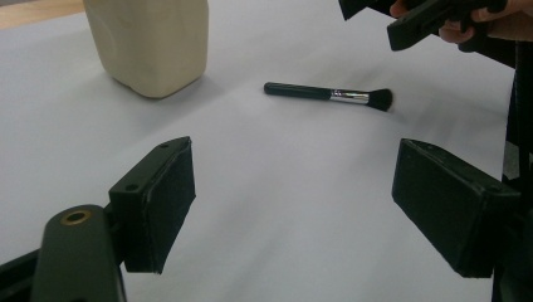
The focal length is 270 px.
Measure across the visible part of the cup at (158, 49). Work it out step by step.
True size ≈ 9.5 cm
Endpoints: (97, 49), (206, 49)
Apparent size = 206 - 97 = 109 px
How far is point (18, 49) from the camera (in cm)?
27.2
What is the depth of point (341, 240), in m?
0.196
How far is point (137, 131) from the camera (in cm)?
22.8
